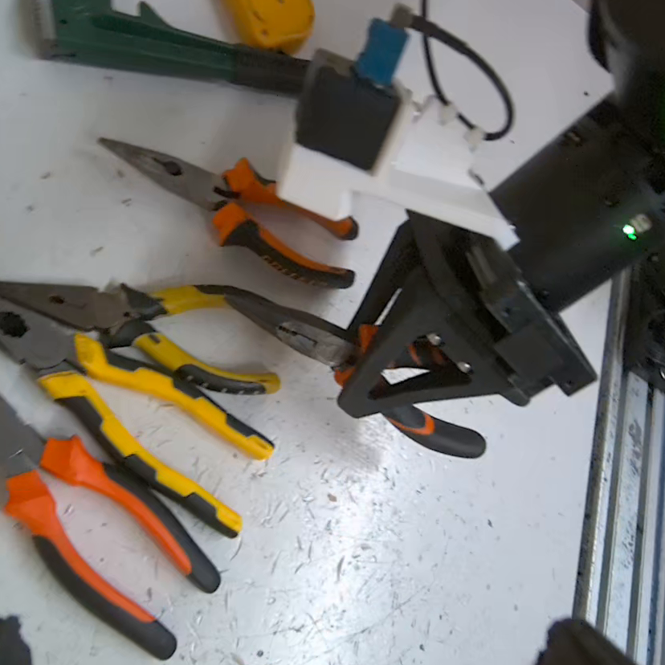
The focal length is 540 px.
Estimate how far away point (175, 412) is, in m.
0.29
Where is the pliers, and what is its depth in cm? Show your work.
Location: (216, 190)
Endpoints: (215, 230), (251, 166)
Size in the image = √((251 - 215)² + (230 - 166)²) = 73 px
Real size ≈ 4.2 cm
Depth = focal length · real size / size in the image = 540 · 4.2 / 73 = 31.1 cm
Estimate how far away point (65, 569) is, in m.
0.24
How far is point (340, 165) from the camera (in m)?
0.20
